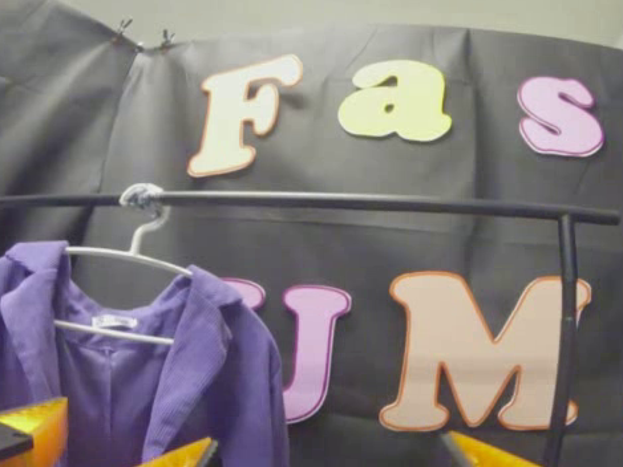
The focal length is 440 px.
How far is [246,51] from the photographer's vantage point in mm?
1090

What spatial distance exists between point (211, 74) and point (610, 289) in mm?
1113

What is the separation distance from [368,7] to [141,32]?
1.017 meters

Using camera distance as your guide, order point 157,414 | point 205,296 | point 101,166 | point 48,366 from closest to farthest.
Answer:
point 48,366 < point 157,414 < point 205,296 < point 101,166

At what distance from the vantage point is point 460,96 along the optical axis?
0.850m

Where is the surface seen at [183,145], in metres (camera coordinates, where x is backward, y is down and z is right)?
(-0.982, -0.247, -0.310)

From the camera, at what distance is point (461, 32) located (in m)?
0.937

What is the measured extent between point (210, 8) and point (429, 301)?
70.90 inches

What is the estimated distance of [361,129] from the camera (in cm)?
87.2

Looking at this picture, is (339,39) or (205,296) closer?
(205,296)

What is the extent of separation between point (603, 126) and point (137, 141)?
1.114 meters

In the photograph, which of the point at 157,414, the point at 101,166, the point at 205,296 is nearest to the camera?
the point at 157,414

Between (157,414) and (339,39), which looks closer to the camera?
(157,414)

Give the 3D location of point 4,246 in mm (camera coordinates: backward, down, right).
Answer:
(-682, 13, -611)

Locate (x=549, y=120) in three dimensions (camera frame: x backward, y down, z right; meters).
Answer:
(-0.780, -0.289, 0.505)

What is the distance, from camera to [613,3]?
1403mm

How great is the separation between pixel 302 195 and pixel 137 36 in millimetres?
1207

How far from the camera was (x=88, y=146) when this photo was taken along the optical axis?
963 mm

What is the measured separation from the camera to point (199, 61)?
1.122 metres

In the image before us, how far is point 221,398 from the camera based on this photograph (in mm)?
458

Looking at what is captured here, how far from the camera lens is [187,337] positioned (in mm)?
443

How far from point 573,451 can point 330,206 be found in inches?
25.53

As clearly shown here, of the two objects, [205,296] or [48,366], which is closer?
[48,366]
